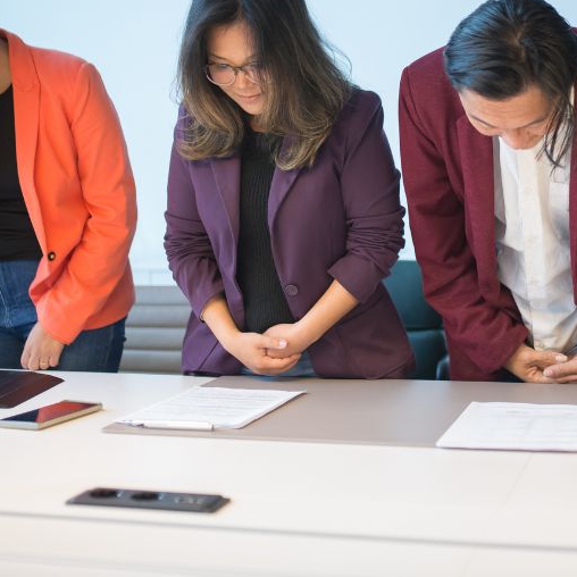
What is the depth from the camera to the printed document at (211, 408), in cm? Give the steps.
Edges: (118, 421), (304, 391)
True size across the line of sight ≈ 32.8 cm
Apparent size = sqrt((304 - 118)^2 + (421 - 391)^2) = 188 px
Focal length ≈ 1070 px
Distance = focal length * true size / apparent size = 1070 * 32.8 / 188 = 186.7 cm
